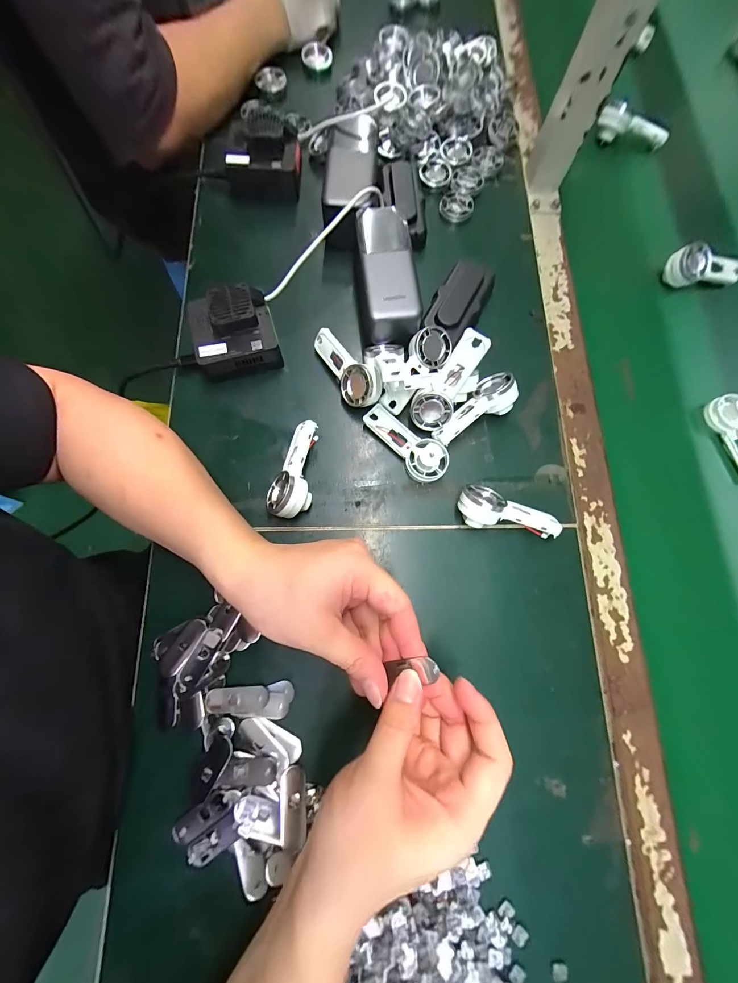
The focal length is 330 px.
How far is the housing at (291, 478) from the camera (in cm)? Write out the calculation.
Edge pixels: (299, 424), (289, 519)
Actual size ≈ 9.0 cm
Apparent size = √((299 - 289)² + (519 - 424)²) = 96 px
Distance = focal length × actual size / apparent size = 330 × 9.0 / 96 = 30.9 cm
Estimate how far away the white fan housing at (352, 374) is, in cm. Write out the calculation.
Edge pixels: (325, 328), (370, 407)
Actual size ≈ 9.2 cm
Apparent size = √((370 - 325)² + (407 - 328)²) = 91 px
Distance = focal length × actual size / apparent size = 330 × 9.2 / 91 = 33.4 cm
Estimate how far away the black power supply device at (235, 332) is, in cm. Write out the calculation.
Edge pixels: (223, 285), (241, 375)
Actual size ≈ 9.2 cm
Apparent size = √((241 - 223)² + (375 - 285)²) = 92 px
Distance = focal length × actual size / apparent size = 330 × 9.2 / 92 = 33.0 cm
